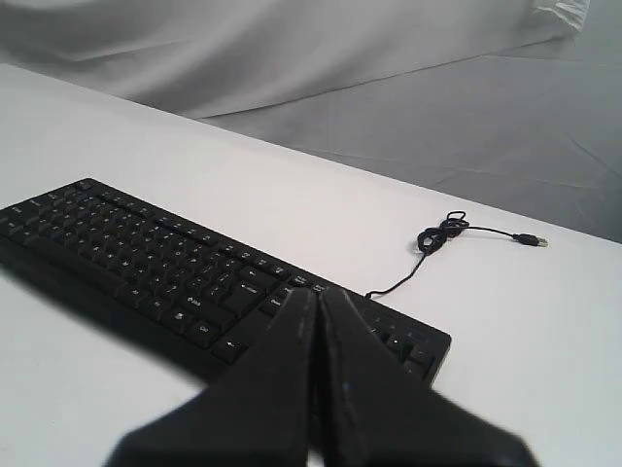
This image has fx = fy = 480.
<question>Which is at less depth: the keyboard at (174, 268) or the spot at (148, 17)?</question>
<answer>The keyboard at (174, 268).</answer>
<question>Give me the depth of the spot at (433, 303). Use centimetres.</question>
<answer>Around 46.1cm.</answer>
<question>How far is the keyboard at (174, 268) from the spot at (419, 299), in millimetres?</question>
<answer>Around 231mm.</answer>
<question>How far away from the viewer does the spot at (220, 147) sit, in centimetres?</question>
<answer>Around 74.2cm.</answer>
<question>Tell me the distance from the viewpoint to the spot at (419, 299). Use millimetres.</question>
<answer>Around 462mm.</answer>
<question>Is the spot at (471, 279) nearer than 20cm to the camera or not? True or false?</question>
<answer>False.</answer>
